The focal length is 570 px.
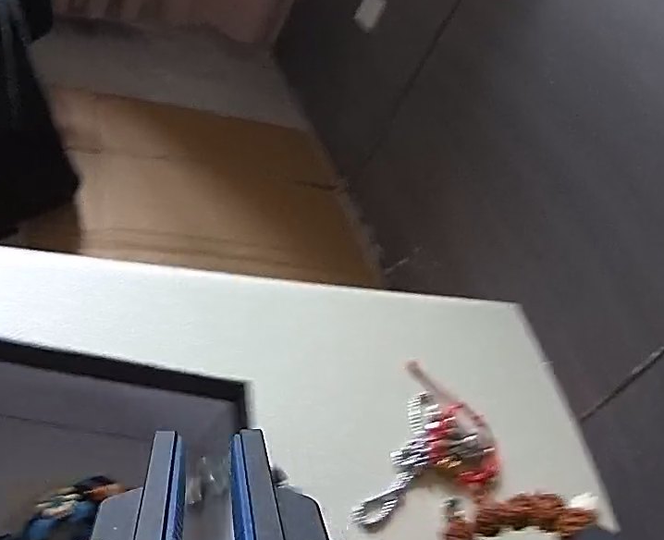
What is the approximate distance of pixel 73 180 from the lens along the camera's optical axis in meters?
0.835

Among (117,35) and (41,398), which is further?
(117,35)

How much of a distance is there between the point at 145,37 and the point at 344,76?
563mm

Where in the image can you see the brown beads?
(523,513)

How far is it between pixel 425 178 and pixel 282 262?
316 millimetres

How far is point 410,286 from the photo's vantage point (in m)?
1.079

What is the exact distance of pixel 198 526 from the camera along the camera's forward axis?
0.613ft

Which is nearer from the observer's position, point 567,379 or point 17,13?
point 17,13

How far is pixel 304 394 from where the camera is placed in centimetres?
29.5

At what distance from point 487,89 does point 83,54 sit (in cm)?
96.1

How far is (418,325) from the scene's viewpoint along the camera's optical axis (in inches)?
14.90

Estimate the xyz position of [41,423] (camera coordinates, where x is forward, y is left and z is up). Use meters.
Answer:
(0.207, 0.118, -0.064)

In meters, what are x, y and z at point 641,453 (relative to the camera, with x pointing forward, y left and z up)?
(0.636, -0.415, -0.223)

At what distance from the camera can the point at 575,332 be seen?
2.489ft

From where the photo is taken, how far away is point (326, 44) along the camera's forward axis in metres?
1.413

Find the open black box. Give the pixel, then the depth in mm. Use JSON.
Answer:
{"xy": [107, 398], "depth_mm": 198}

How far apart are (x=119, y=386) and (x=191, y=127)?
1117 mm

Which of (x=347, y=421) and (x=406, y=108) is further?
(x=406, y=108)

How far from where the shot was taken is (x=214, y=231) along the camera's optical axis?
101.8 centimetres
